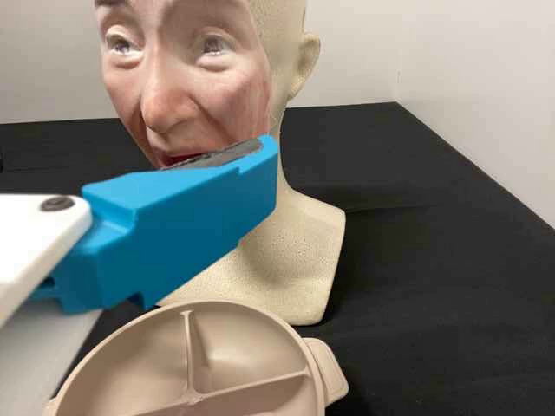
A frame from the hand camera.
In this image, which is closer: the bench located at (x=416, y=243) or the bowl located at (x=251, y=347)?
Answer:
The bowl
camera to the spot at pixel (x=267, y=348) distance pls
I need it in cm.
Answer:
31.1 cm
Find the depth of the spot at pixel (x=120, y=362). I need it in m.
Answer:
0.302 m
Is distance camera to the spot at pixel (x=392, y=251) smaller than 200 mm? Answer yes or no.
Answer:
No
